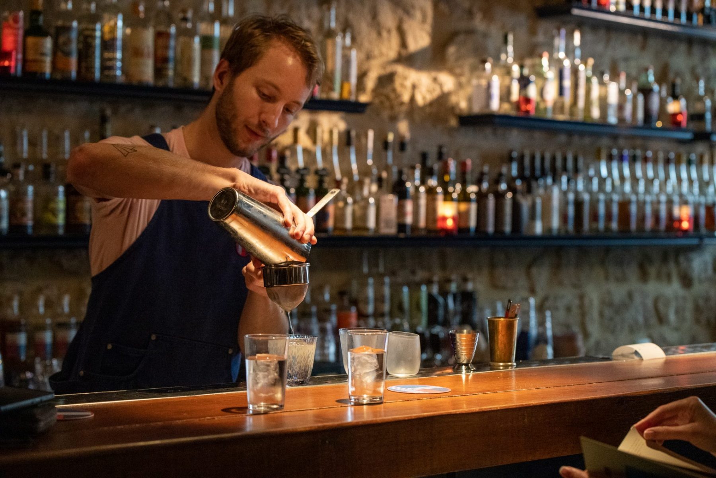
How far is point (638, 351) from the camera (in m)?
1.978
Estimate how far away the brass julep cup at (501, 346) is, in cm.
182.1
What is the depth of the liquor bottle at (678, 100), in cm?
444.1
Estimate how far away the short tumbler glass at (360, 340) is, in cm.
154.6
